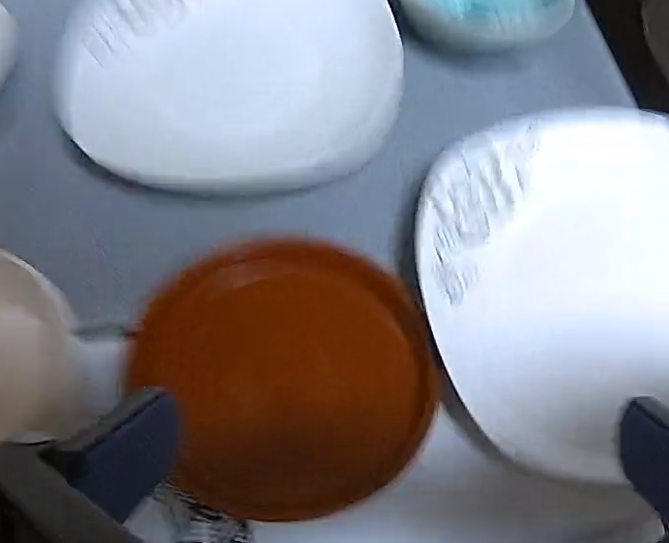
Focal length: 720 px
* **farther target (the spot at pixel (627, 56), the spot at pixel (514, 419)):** The spot at pixel (627, 56)
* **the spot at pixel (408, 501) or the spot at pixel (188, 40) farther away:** The spot at pixel (188, 40)
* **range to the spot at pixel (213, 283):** 36.8 cm
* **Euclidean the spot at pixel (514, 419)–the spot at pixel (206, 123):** 24.1 cm
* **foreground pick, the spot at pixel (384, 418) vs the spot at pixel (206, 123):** The spot at pixel (384, 418)
